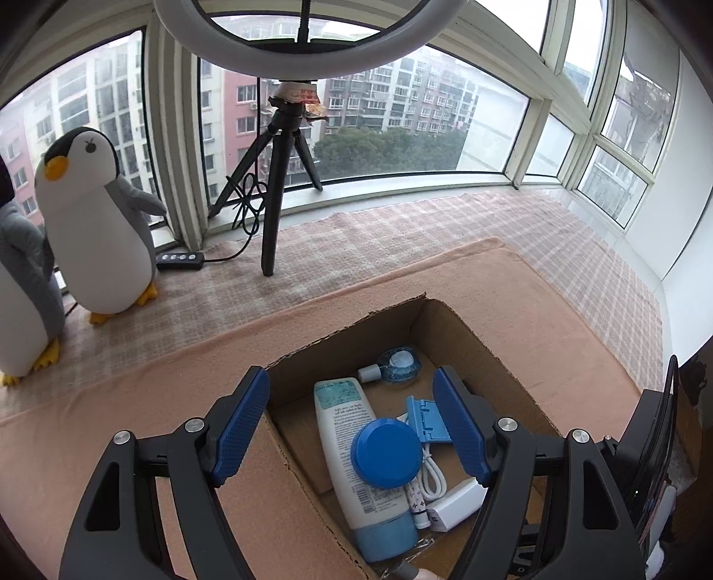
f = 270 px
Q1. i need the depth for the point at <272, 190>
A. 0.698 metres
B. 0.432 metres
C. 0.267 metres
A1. C.

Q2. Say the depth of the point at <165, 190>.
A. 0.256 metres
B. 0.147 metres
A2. A.

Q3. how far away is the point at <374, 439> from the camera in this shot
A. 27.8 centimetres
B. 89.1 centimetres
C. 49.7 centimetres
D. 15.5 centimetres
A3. D.

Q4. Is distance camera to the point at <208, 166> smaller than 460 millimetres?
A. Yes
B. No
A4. A.

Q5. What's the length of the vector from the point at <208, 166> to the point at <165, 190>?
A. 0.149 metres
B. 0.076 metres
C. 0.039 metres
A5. B.

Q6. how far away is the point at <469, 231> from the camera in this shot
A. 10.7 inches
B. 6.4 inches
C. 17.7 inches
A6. C.

